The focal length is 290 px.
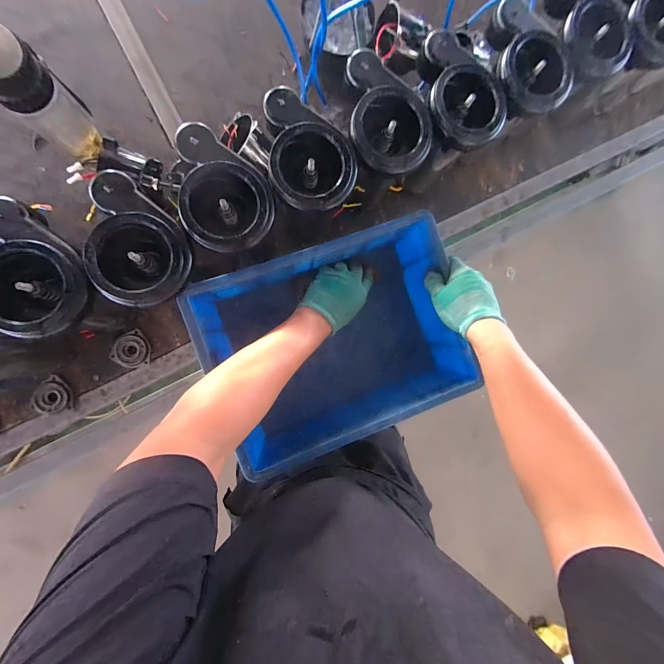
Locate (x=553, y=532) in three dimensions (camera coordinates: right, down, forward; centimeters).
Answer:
(22.8, 20.6, 29.9)

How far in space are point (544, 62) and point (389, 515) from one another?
0.667 meters

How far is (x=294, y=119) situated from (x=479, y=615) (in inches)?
22.11

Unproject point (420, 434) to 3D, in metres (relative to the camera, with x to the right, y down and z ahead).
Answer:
(0.382, 0.442, 1.252)

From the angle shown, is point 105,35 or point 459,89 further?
point 105,35

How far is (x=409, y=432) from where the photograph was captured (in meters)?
1.271

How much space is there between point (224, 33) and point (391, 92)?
0.396m

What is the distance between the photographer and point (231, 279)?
0.417m

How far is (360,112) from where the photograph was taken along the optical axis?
39.4 centimetres

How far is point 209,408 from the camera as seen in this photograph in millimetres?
275

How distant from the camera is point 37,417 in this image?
0.506 metres

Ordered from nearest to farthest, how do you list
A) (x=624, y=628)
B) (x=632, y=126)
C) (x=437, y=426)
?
(x=624, y=628) < (x=632, y=126) < (x=437, y=426)

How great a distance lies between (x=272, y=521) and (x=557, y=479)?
320 mm

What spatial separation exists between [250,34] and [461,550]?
1.591 m

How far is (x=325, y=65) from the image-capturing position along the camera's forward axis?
55.9 cm

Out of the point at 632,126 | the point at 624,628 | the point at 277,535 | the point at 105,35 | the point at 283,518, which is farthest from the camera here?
the point at 632,126

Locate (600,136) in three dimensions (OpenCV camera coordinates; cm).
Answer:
(61.5, -44.7, 66.5)

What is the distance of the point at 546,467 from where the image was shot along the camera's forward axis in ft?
1.045

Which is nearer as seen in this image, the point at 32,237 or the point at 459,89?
the point at 32,237

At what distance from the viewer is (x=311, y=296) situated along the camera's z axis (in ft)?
1.521

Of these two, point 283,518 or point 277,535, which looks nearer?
point 277,535

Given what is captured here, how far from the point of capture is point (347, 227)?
59.0cm

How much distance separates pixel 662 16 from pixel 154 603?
98.2cm
